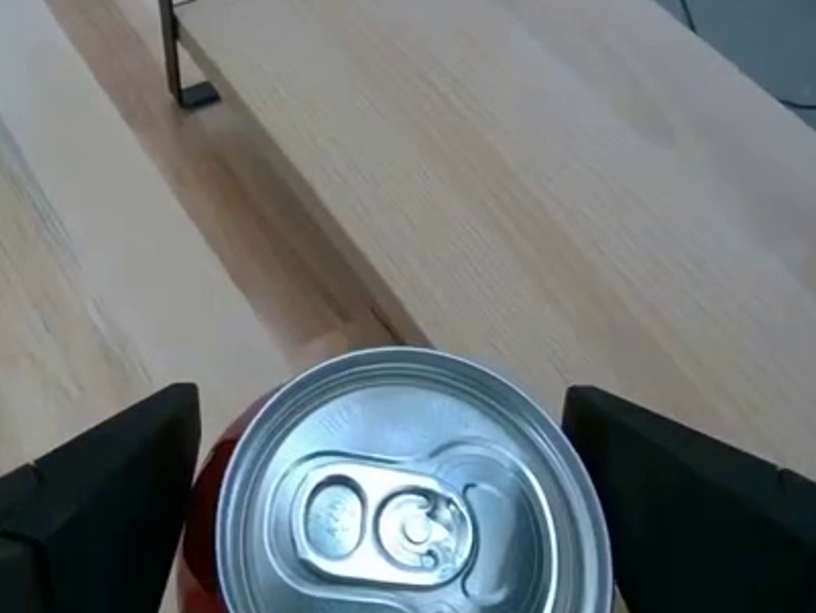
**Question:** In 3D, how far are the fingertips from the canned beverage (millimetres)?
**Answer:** approx. 30 mm

